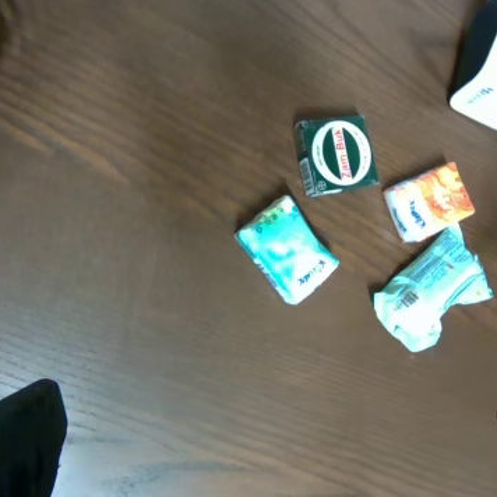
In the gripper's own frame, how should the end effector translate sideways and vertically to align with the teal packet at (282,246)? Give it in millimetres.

3 mm to the right and 86 mm down

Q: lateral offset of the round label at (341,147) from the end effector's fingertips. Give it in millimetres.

54 mm to the right

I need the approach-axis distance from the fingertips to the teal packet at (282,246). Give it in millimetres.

253 mm

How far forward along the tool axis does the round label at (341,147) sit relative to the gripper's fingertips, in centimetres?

32.0 cm

